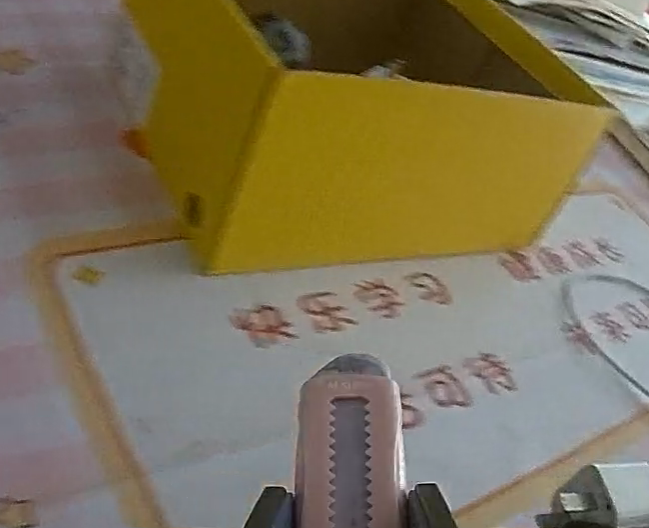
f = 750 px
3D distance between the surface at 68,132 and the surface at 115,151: 3.3 centimeters
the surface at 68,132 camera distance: 42.4 centimeters
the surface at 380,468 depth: 13.1 centimeters
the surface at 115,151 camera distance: 42.5 centimeters
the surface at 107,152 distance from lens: 42.2 centimeters
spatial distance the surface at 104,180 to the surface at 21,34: 18.2 centimeters
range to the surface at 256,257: 37.6 centimeters
